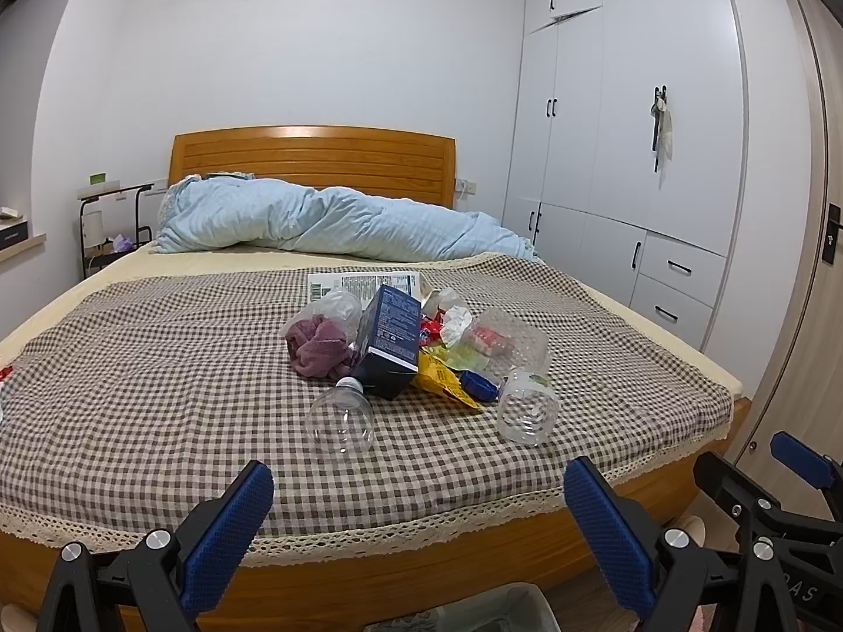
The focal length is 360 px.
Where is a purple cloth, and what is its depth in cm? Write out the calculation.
Pixel: (319, 350)
Edges: (308, 318), (328, 377)
Size in the image = sqrt((328 - 308)**2 + (377 - 318)**2) = 62 px
Physical size ~ 7.8 cm
Depth = focal length * physical size / size in the image = 360 * 7.8 / 62 = 45.3 cm
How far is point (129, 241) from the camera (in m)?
1.415
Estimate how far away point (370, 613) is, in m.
0.378
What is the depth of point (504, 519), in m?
0.347
